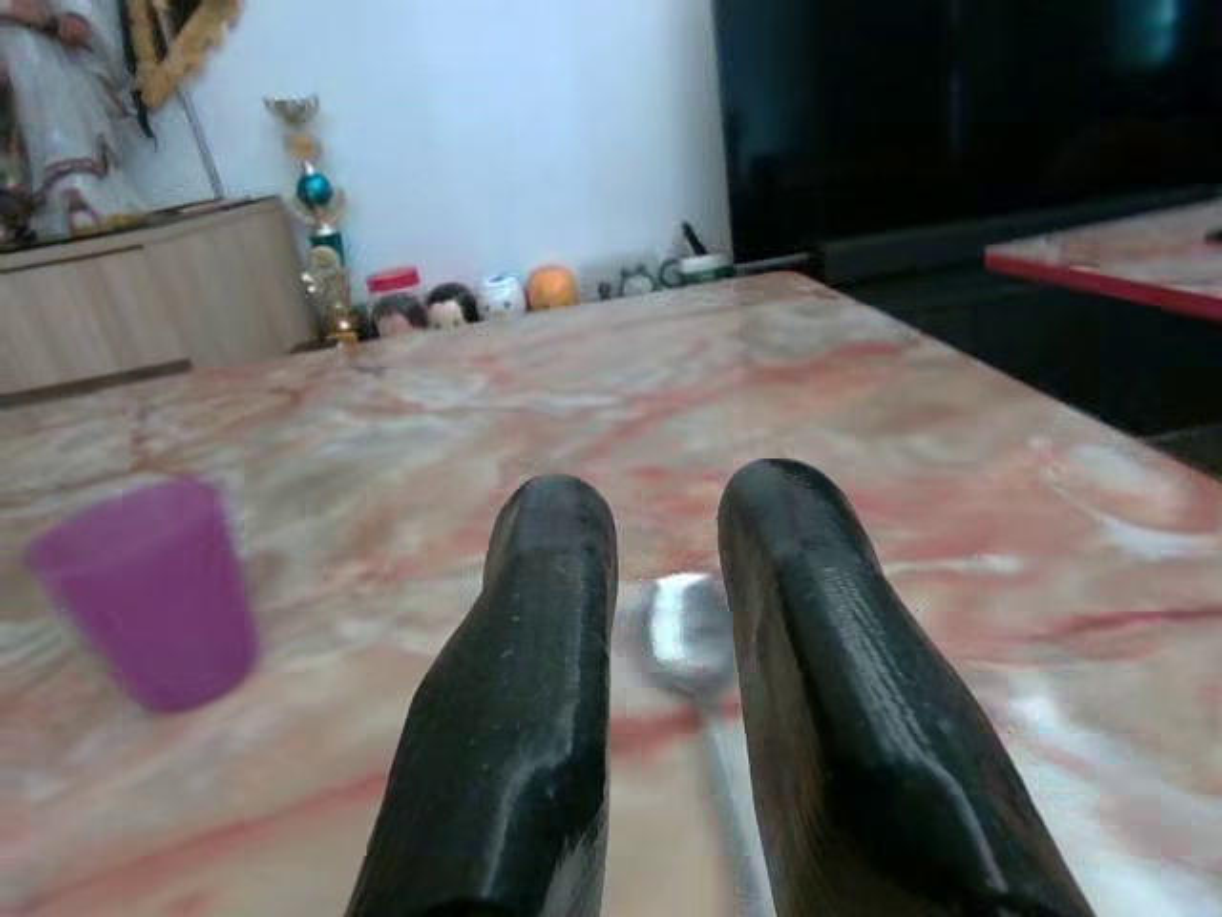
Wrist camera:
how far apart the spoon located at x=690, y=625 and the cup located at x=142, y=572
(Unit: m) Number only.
0.213
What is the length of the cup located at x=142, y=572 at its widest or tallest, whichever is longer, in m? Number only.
0.098
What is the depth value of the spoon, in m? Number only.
0.307
